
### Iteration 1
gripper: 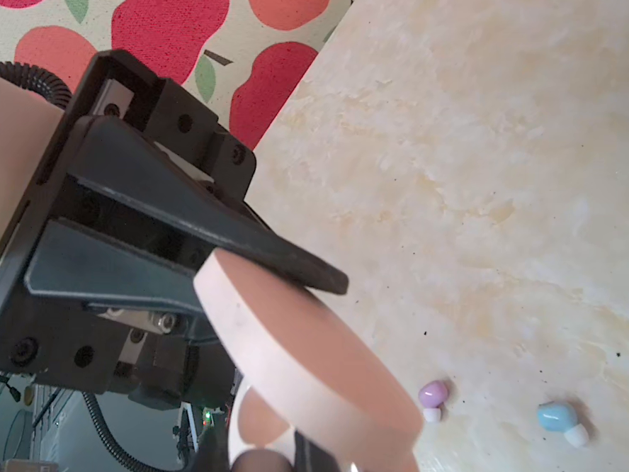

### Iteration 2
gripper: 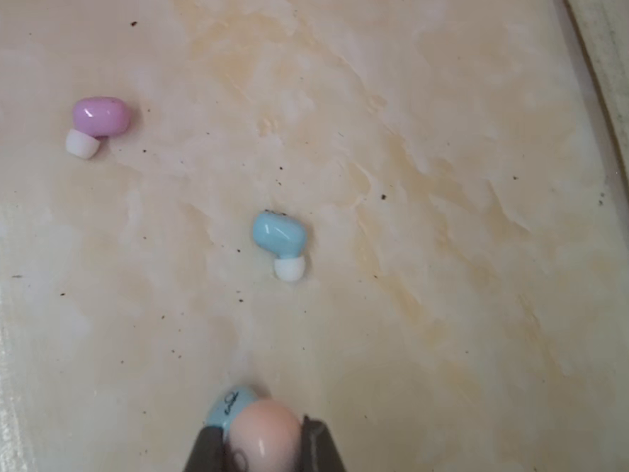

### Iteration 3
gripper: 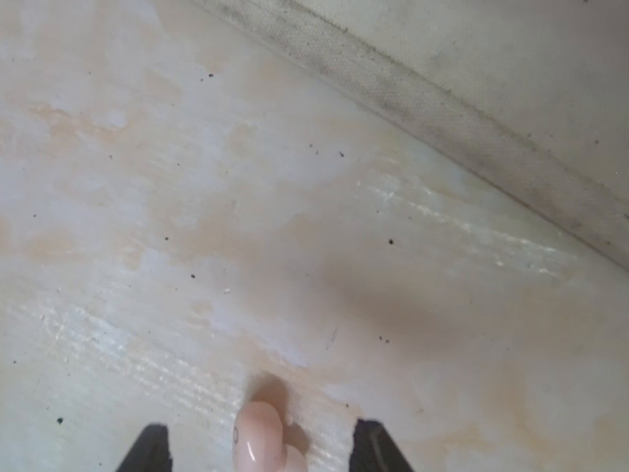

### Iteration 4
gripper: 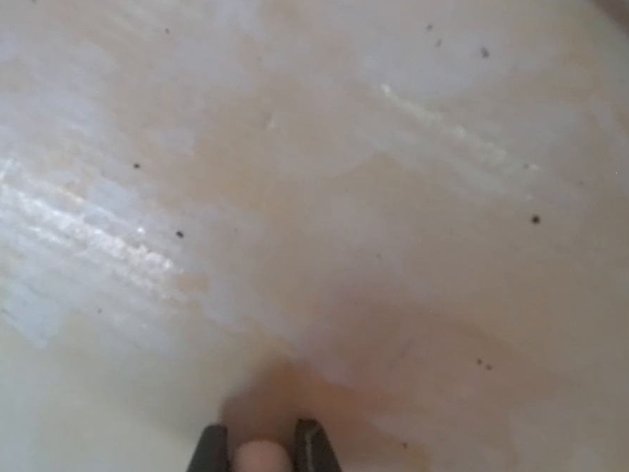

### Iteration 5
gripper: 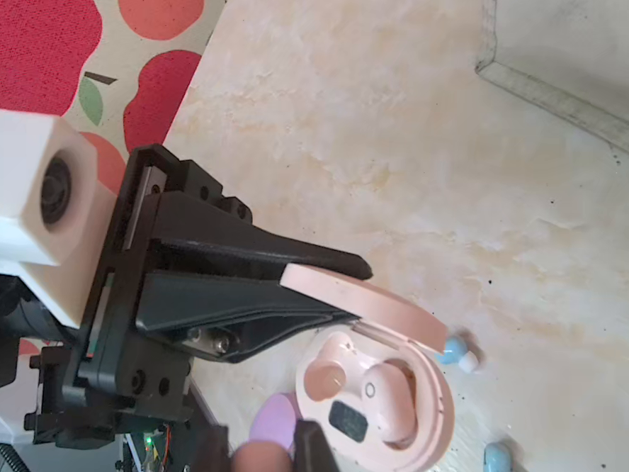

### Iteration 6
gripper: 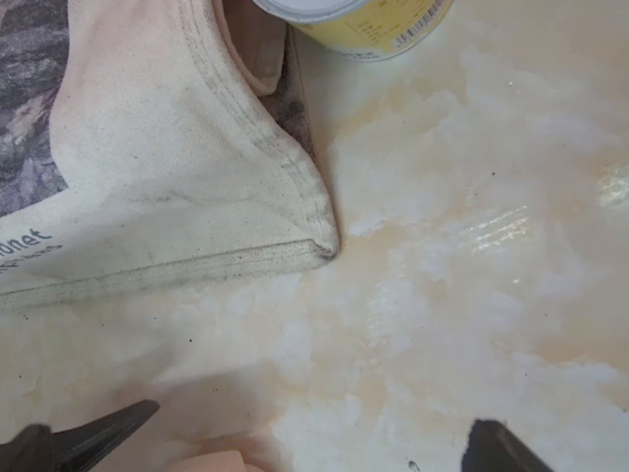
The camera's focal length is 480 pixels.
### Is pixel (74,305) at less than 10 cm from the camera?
no

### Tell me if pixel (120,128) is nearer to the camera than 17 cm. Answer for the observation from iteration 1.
yes

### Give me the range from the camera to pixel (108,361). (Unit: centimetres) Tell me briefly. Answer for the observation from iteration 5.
Approximately 16.2 cm.

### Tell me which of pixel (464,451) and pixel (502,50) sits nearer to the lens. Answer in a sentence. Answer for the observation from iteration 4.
Pretty sure it's pixel (502,50).

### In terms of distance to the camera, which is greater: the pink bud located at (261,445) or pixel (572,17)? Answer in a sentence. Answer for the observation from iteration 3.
The more distant is the pink bud located at (261,445).

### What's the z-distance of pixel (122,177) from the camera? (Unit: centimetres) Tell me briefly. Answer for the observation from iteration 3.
14.5 cm.

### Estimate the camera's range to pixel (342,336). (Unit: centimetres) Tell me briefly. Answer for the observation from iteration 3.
About 15.2 cm.

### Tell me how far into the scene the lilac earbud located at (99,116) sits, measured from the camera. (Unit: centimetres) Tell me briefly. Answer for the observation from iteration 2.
17.1 cm, roughly.

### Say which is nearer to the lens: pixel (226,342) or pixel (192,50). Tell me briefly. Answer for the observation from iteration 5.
Looks like pixel (226,342).

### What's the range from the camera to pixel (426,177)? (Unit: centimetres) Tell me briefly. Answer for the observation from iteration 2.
Depth: 21.2 cm.

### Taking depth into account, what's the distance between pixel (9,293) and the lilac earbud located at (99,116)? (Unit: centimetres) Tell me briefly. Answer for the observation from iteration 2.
7.0 cm

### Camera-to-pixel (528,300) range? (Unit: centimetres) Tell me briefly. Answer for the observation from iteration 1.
About 35.8 cm.

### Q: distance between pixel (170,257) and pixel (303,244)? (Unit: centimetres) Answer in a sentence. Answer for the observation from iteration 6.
I get 8.6 cm.

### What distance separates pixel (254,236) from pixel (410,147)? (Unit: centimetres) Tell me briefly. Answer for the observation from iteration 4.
Close to 3.1 cm.

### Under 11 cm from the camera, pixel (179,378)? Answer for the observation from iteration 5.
no

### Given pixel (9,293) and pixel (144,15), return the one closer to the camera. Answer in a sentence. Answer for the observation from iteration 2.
Pixel (9,293) is in front.

